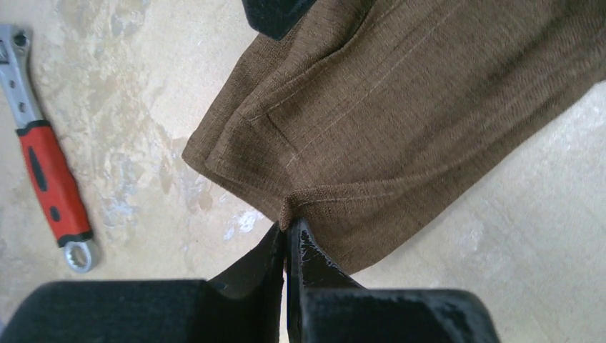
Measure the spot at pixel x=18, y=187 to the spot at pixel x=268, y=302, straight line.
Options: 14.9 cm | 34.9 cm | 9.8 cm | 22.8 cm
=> 34.9 cm
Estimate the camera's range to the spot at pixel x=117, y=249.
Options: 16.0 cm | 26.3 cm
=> 26.3 cm
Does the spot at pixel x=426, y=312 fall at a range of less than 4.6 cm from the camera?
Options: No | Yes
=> Yes
